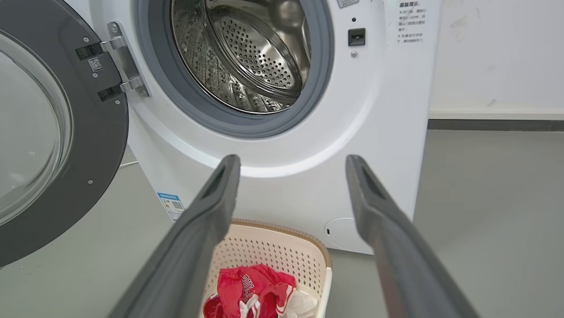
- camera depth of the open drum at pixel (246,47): 79.6 centimetres
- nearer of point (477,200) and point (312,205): point (312,205)
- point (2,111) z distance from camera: 36.9 centimetres
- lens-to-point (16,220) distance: 42.3 centimetres
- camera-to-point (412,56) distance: 33.0 centimetres
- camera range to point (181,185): 65.3 centimetres
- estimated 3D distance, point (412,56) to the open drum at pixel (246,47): 57.8 centimetres
